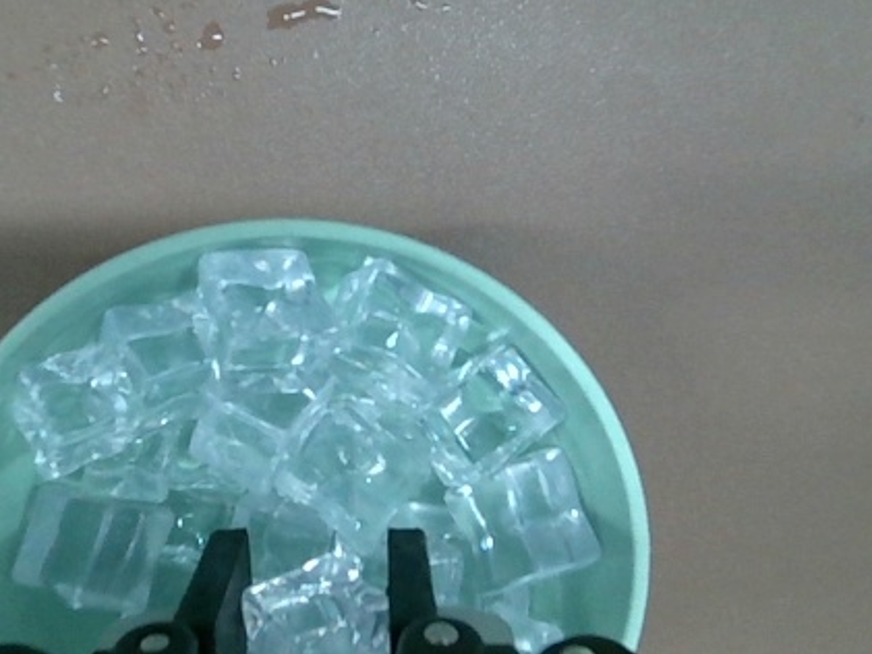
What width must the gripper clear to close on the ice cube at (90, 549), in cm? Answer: 2.7
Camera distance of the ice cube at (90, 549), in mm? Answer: 164
